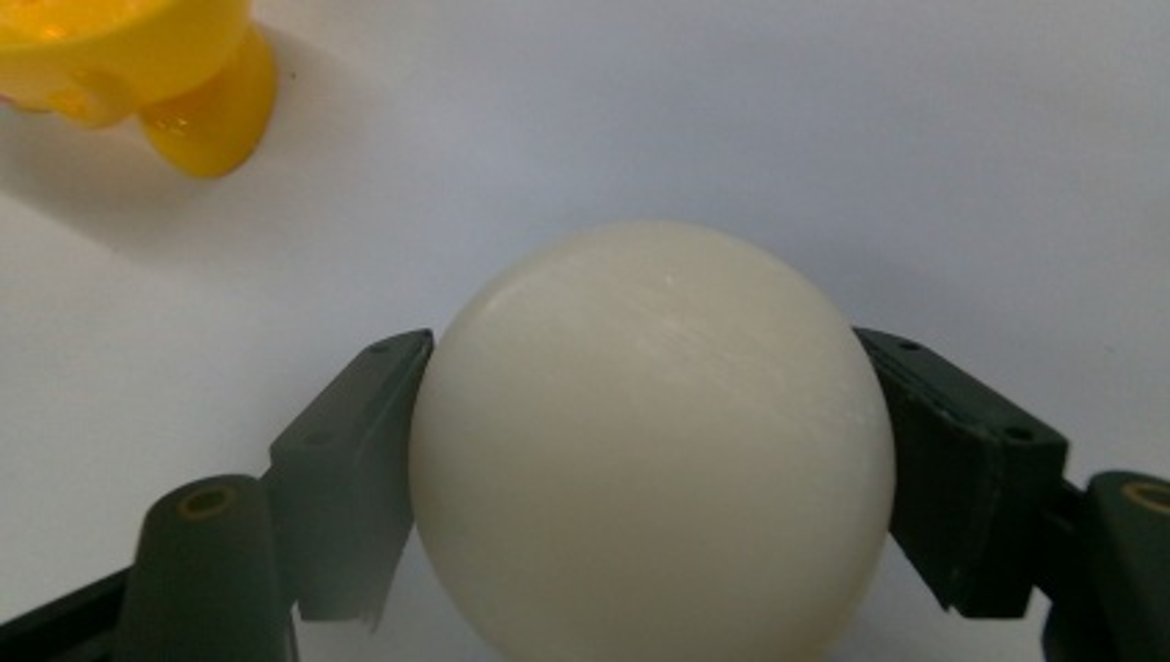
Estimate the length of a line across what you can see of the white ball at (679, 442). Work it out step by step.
Physical size ≈ 6.3 cm
Endpoints: (412, 442), (889, 442)
Size in the image = 889 - 412 = 477 px
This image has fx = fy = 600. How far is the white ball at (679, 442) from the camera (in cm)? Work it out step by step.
Distance = focal length · physical size / size in the image = 600 · 6.3 / 477 = 7.9 cm
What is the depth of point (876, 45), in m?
0.163
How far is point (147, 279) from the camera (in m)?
0.160
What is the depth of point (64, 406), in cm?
15.2
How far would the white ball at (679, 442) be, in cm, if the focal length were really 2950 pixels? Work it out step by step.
Distance = focal length · physical size / size in the image = 2950 · 6.3 / 477 = 39.0 cm
